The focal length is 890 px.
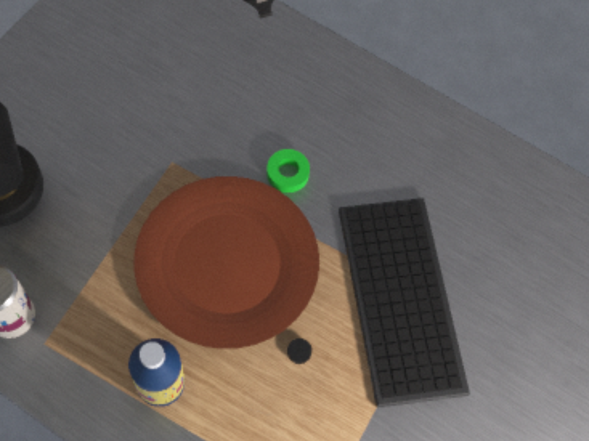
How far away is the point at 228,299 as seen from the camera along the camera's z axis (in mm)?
1273

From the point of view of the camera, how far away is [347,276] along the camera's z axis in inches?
51.31

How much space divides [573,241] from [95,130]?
74.7 cm

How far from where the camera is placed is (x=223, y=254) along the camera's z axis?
4.267ft

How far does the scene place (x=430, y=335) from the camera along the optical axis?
1.257m

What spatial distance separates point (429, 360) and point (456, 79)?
1.211 metres

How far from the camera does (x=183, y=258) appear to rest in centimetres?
129.3

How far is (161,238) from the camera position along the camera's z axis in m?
1.296

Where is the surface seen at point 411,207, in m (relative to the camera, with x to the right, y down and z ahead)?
(0.175, -0.019, 1.337)

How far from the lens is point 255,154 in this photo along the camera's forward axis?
1.376 m

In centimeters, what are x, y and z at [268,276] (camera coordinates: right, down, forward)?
(-3.7, 8.2, 129.1)

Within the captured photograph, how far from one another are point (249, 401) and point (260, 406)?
0.017 metres

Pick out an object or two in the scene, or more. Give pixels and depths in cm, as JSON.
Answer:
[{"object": "plate", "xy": [227, 262], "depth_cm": 129.6}, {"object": "bottle", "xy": [156, 372], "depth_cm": 110.1}, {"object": "keyboard", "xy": [402, 303], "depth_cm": 127.3}]

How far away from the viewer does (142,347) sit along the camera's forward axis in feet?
3.676
